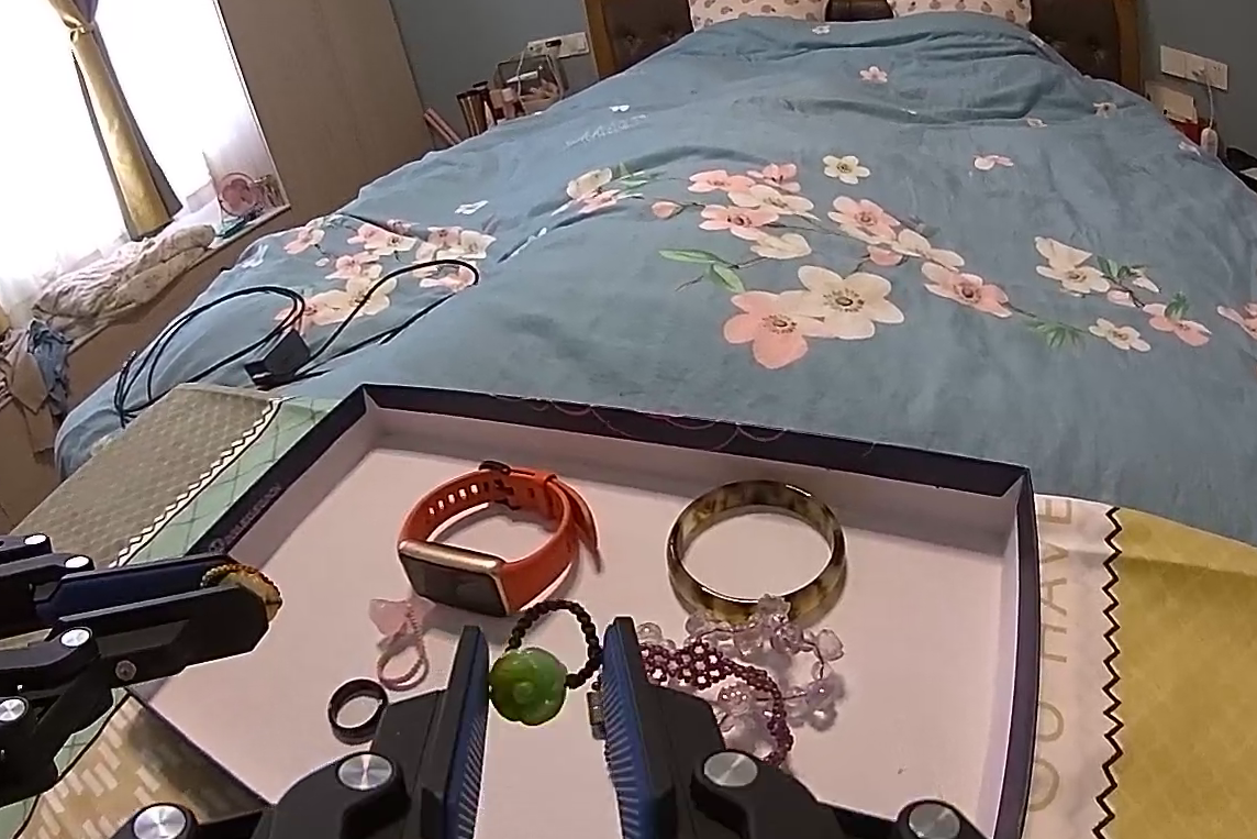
In this photo, the way the green stone must go, left or right, to reach the shallow white tray at pixel (943,554) is right.
Left/right direction to push the shallow white tray at pixel (943,554) to the orange watch: left.
toward the green stone, the camera-relative depth direction for the orange watch: closer
Vertical direction in the photo, the shallow white tray at pixel (943,554) to the green stone: down.
Pushing the green stone to the shallow white tray at pixel (943,554) moves it, in depth from the camera, farther
